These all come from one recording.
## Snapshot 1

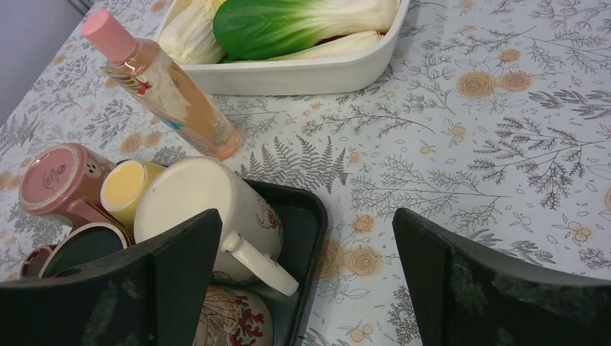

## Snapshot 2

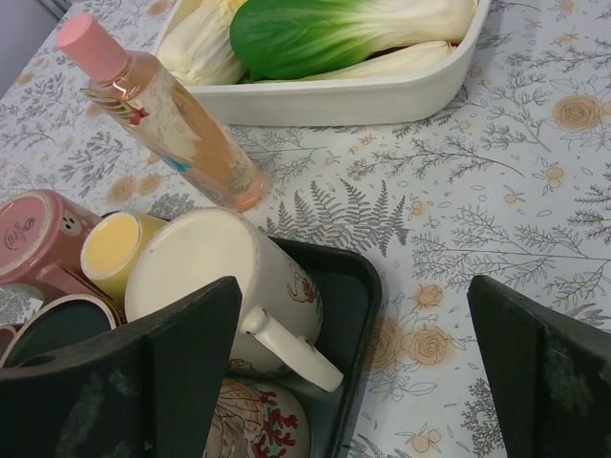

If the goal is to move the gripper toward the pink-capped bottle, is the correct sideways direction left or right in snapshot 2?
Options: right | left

left

